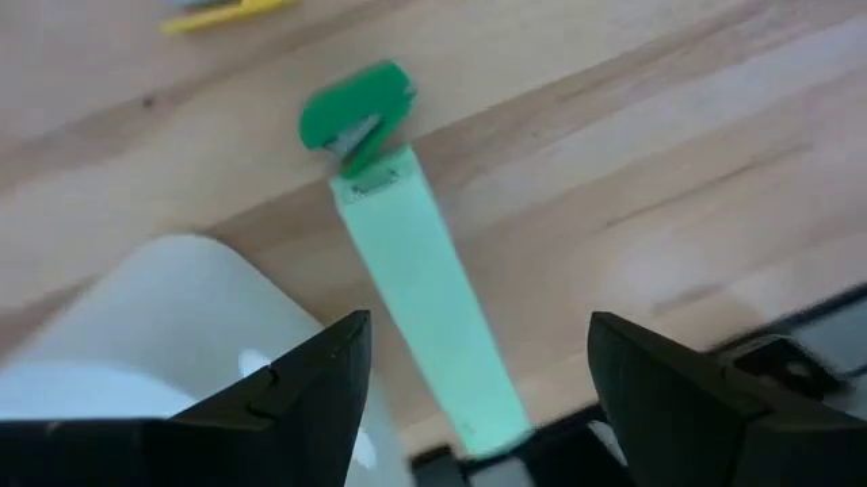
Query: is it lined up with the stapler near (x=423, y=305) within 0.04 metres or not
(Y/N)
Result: Y
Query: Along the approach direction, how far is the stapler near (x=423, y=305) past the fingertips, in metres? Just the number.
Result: 0.033
